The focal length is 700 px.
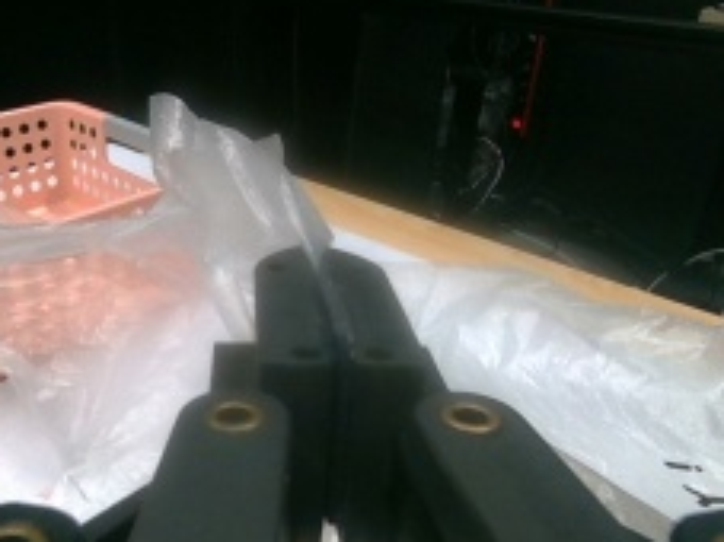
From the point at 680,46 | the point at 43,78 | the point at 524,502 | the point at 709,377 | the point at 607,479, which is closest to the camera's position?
the point at 524,502

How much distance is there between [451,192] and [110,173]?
157.1 centimetres

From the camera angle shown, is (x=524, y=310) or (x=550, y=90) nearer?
(x=524, y=310)

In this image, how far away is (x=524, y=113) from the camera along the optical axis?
2015 mm

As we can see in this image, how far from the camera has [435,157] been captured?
6.086ft

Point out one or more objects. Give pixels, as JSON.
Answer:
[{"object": "bag", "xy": [110, 272]}]

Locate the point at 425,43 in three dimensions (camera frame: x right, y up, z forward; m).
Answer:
(0.142, 0.531, 1.666)

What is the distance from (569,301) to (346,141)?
1.314 metres

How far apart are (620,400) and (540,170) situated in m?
1.734

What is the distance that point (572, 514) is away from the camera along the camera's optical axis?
0.061m

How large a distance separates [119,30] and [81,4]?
10.2 centimetres

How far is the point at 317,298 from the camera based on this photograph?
101 mm

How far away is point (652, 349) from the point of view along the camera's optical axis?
0.378m

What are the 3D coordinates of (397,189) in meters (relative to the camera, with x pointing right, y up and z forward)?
(0.083, 0.208, 1.819)

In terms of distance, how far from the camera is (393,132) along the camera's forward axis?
5.673ft

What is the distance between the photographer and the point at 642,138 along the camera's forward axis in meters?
1.772

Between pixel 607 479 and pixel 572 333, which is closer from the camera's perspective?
pixel 607 479

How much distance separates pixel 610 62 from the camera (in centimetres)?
179.5
